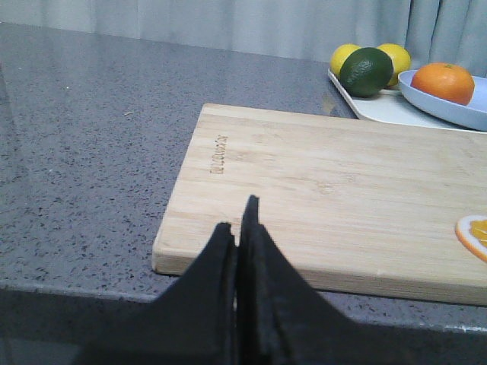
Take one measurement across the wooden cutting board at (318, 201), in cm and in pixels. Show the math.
Physical span ≈ 19.6 cm
Opposite edges: (174, 187), (461, 216)
Span in pixels = √((461 − 174)² + (216 − 187)²) = 288 px
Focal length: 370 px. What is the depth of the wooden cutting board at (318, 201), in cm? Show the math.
Distance from the camera = focal length × physical span ÷ span in pixels = 370 × 19.6 ÷ 288 = 25.2 cm
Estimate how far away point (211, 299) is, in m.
0.073
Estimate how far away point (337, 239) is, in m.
0.219
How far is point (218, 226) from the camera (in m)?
0.119
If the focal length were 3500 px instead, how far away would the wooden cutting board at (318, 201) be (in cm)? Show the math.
Distance from the camera = focal length × physical span ÷ span in pixels = 3500 × 19.6 ÷ 288 = 238.2 cm
